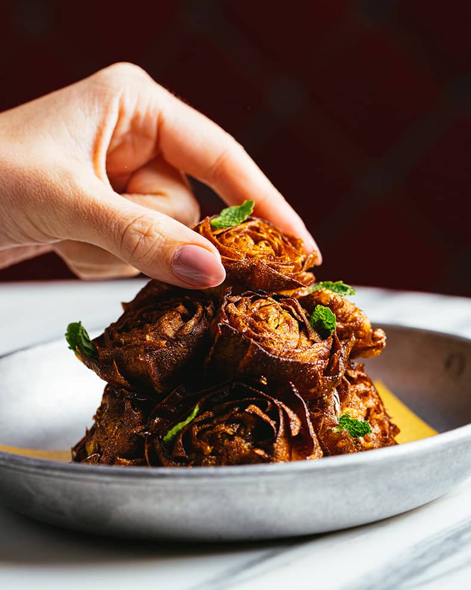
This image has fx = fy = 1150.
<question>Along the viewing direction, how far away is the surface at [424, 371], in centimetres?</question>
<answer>52.9 centimetres</answer>
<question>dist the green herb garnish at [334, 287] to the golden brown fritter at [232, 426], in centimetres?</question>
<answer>8.6 centimetres</answer>
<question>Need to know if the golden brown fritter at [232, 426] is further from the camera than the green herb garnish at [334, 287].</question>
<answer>No</answer>
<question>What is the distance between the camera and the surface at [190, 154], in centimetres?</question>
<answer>58.9 centimetres</answer>
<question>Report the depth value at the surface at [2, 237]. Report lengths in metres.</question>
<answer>0.529 metres</answer>
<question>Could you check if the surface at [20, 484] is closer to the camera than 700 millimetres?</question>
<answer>Yes</answer>
